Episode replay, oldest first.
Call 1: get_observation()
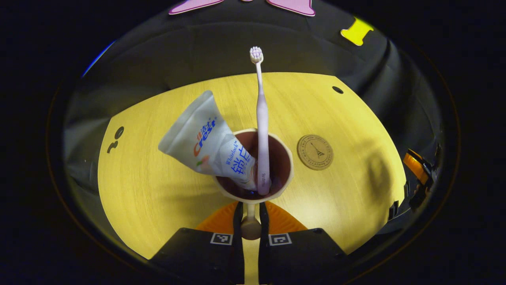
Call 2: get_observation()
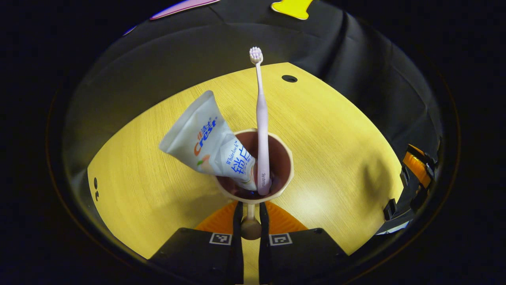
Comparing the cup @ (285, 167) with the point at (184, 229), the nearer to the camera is the point at (184, 229).
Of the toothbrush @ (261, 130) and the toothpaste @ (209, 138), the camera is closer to the toothpaste.
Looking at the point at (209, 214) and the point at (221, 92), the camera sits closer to the point at (209, 214).
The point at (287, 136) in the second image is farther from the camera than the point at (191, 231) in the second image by 187mm.
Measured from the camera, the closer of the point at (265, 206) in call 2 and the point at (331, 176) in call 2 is the point at (265, 206) in call 2.
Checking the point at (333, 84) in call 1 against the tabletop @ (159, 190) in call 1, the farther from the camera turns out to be the point at (333, 84) in call 1.
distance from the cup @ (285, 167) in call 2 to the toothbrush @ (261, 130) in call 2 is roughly 49mm
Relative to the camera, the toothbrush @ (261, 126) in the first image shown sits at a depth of 121mm.
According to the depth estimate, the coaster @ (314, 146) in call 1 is 257mm from the camera.
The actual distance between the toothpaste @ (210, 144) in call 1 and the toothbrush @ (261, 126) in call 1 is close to 63mm.
